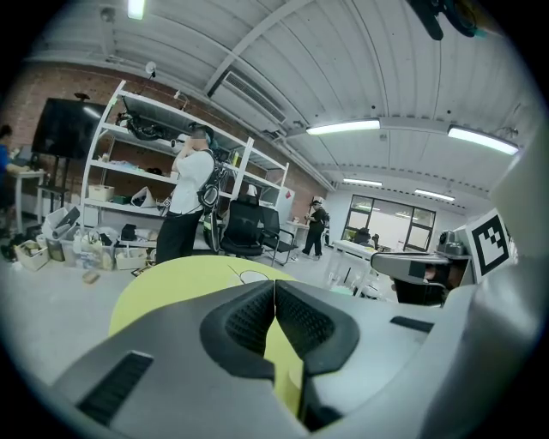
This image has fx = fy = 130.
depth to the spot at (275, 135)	296.4 cm.
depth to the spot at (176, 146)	131.5 cm.
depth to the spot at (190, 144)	106.9 cm.
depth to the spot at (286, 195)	322.6 cm.
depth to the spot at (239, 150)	234.0 cm.
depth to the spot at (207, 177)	109.2 cm.
